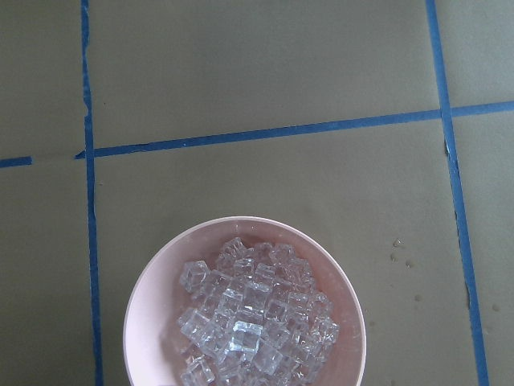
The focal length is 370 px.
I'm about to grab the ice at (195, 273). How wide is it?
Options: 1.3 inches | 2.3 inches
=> 1.3 inches
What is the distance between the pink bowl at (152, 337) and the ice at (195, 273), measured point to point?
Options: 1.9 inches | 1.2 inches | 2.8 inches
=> 2.8 inches
